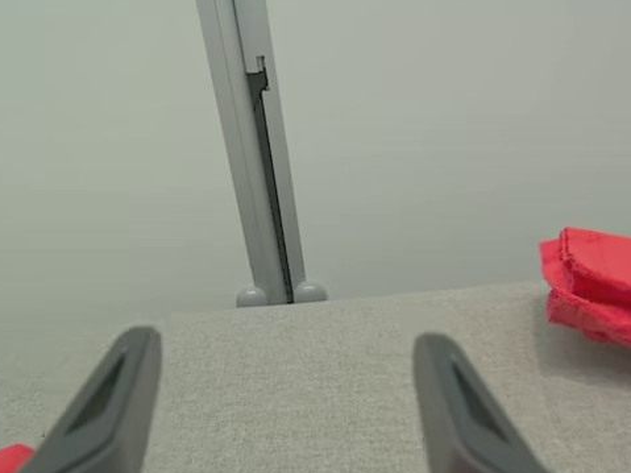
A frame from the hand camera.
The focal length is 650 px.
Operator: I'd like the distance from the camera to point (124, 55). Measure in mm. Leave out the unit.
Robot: 695
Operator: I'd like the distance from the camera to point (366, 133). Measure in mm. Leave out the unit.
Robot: 706
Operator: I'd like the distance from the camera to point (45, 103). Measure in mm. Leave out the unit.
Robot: 720
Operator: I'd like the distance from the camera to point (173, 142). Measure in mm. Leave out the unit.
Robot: 727
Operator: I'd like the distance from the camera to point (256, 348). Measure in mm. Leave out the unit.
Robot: 413
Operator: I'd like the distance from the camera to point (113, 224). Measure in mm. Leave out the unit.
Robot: 767
